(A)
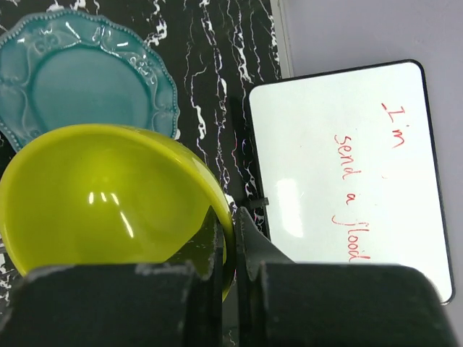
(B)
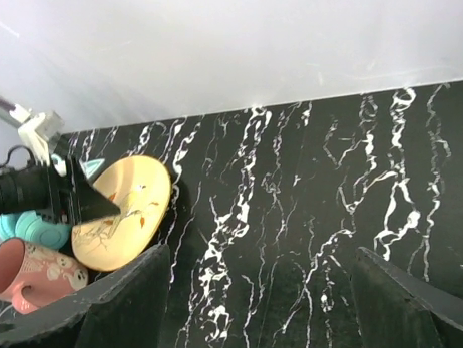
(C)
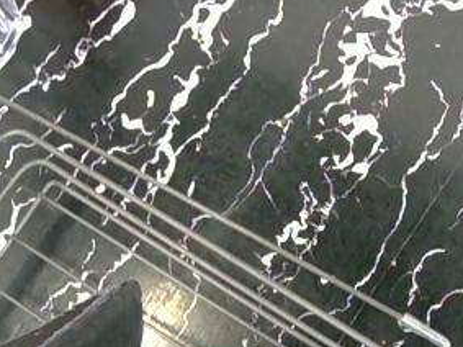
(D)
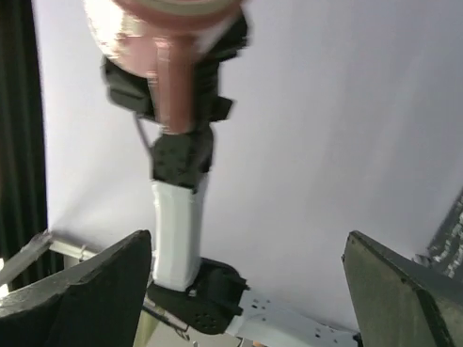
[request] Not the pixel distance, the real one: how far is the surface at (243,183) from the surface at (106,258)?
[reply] 72.5 cm
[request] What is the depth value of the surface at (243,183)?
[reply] 83.0 cm
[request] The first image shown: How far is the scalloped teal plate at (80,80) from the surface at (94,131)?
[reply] 27.3 cm
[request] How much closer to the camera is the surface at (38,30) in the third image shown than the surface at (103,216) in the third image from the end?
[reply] 14.0 cm
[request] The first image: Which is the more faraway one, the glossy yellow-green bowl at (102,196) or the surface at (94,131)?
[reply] the glossy yellow-green bowl at (102,196)
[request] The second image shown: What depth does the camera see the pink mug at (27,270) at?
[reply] 54.2 cm
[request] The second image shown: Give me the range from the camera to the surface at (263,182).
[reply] 54.7 cm
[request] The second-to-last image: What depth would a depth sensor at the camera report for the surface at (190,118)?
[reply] 43.0 cm
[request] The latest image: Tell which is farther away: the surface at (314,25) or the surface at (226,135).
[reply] the surface at (226,135)
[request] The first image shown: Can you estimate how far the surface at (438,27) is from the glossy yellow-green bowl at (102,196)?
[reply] 54.5 cm
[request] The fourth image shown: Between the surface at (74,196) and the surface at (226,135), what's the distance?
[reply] 47.4 cm
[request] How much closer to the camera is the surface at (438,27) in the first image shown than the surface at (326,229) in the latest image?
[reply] 38.2 cm
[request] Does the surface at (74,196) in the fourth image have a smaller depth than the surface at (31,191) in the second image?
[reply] no
